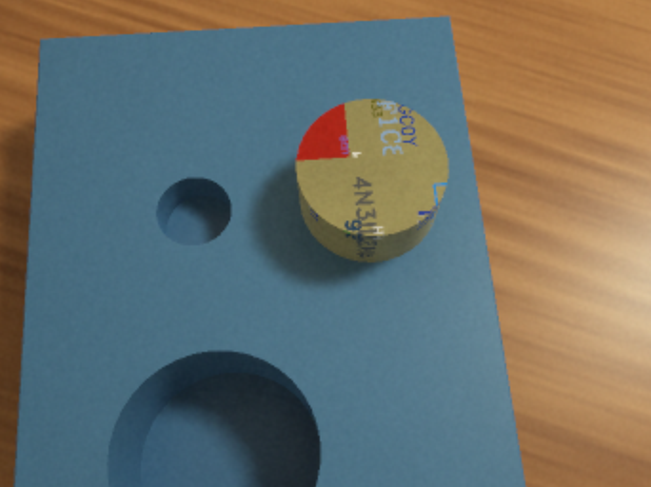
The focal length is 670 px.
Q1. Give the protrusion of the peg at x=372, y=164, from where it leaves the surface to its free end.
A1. 0.015 metres.

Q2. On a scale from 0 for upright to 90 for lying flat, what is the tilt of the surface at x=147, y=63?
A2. 90 degrees.

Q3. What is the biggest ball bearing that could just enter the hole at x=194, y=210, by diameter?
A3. 0.017 metres.

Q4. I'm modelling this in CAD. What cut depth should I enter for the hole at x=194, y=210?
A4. 0.010 metres.

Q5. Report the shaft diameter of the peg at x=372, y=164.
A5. 0.031 metres.

